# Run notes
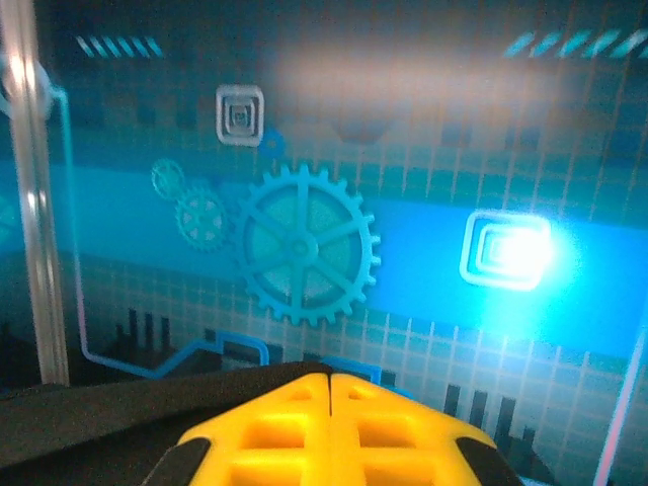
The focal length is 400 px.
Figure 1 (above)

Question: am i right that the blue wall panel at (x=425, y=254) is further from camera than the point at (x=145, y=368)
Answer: nope

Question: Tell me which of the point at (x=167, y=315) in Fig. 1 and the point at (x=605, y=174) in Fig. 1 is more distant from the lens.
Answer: point at (x=167, y=315) in Fig. 1

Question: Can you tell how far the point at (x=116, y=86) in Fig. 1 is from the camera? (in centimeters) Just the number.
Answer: 75.0

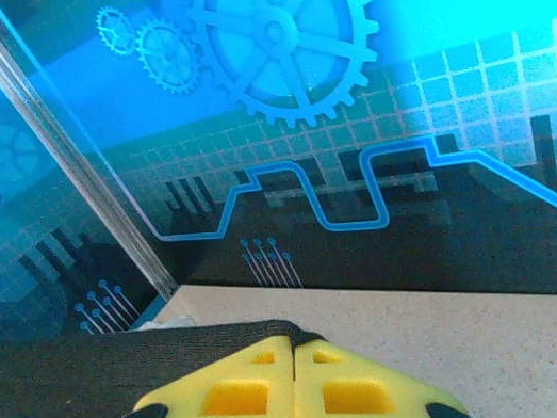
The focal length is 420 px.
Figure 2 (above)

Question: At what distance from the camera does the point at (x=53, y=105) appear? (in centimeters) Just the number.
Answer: 87.9

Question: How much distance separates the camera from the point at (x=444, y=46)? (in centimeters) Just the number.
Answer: 47.6

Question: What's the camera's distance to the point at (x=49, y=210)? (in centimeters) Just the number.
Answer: 91.6

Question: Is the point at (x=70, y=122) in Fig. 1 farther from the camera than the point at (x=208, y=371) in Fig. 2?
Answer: yep

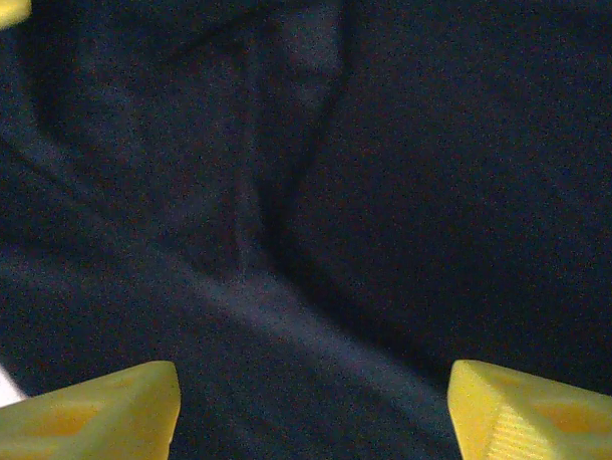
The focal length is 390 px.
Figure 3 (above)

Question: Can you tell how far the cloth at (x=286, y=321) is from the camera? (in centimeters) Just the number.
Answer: 18.1

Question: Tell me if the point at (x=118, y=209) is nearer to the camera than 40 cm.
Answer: yep

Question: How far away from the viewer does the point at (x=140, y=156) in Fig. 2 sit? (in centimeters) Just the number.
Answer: 86.1

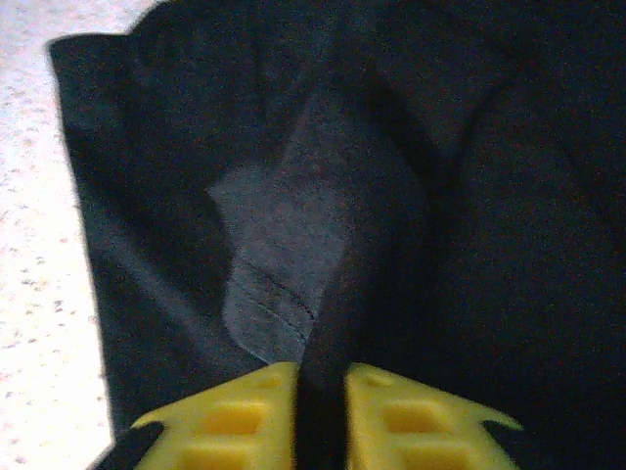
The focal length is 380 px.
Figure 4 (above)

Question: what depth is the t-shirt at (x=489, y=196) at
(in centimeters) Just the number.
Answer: 12.3

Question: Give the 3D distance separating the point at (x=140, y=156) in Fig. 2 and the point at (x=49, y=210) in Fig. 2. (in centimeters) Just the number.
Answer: 24.8

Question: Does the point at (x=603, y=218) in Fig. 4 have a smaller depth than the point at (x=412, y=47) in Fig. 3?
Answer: yep

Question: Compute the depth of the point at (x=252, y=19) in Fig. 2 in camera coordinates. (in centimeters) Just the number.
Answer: 56.6

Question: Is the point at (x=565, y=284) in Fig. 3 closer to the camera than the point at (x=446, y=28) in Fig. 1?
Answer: yep

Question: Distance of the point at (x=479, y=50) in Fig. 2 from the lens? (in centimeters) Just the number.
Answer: 46.2

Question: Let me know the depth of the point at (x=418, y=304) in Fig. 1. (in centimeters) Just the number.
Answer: 65.1

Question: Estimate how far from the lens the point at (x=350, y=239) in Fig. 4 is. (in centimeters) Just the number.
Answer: 10.4

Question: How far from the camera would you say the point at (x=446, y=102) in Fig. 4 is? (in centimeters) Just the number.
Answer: 13.2

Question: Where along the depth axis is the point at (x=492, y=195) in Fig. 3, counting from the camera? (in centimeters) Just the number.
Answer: 18.6

